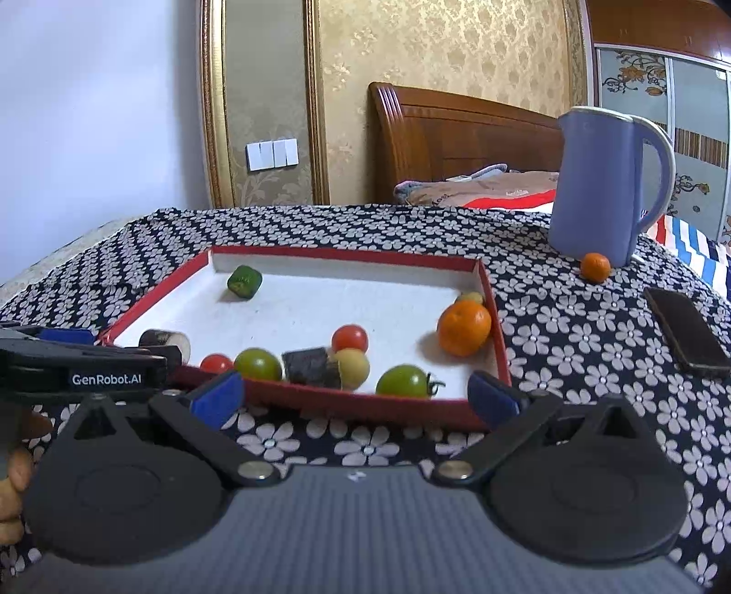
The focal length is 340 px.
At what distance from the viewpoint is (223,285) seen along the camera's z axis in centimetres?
37.5

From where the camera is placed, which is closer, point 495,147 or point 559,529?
point 559,529

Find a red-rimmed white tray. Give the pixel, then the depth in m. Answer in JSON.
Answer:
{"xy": [496, 329], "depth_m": 0.239}

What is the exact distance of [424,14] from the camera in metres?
1.15

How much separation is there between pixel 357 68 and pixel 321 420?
1.30m

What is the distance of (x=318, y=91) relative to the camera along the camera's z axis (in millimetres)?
1021

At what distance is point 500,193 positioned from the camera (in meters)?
1.19

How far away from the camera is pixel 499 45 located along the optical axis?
1.44m

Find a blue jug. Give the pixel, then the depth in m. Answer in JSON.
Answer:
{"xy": [602, 187], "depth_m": 0.377}

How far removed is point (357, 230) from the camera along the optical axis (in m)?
0.54

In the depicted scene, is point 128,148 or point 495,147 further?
point 495,147

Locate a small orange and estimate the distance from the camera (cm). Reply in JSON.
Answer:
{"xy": [595, 267], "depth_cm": 35.4}

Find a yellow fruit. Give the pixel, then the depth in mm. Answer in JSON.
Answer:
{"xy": [352, 365], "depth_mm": 223}

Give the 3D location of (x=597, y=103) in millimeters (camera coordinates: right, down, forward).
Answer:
(2381, -1834, 2346)

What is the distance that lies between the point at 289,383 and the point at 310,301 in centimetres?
14.8

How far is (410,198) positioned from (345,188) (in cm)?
27.2

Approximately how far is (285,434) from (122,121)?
109.9 cm

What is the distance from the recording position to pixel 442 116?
1.31 metres

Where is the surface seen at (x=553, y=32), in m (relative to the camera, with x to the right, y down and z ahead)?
(1.445, -1.886, 1.632)

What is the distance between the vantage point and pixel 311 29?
0.91 metres

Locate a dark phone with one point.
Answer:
(688, 331)
